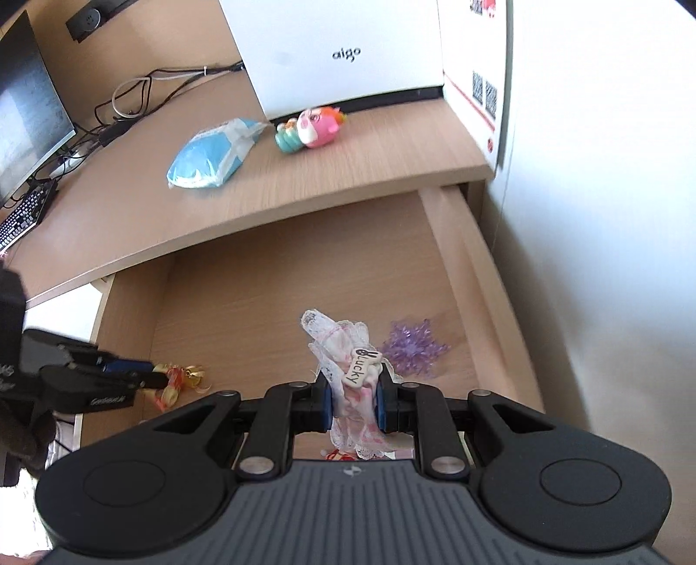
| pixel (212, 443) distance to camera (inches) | 2.6 |
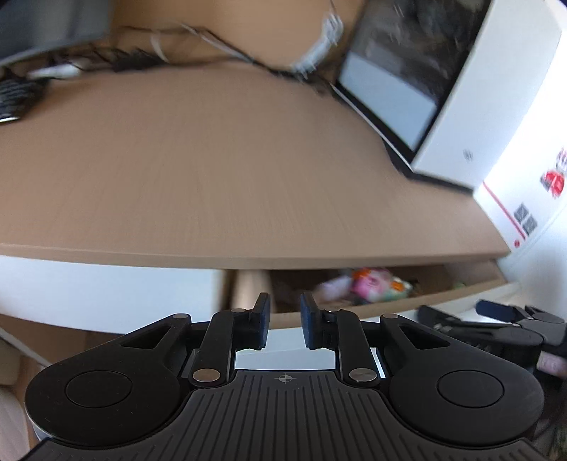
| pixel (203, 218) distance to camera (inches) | 7.7 |
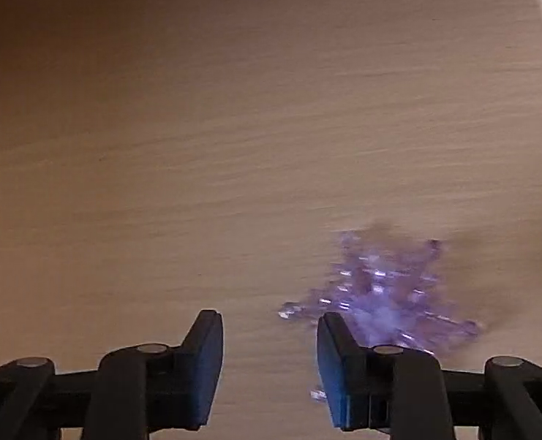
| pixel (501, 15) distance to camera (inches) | 9.0 |
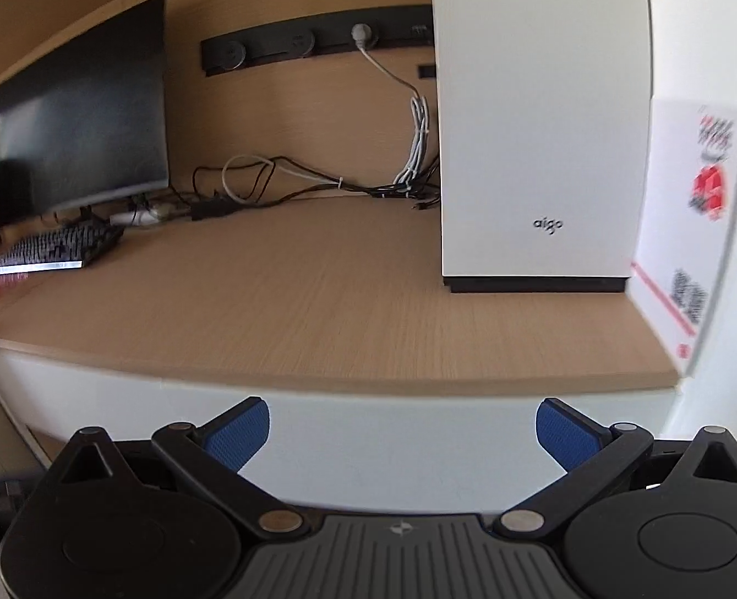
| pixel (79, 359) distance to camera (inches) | 14.0 |
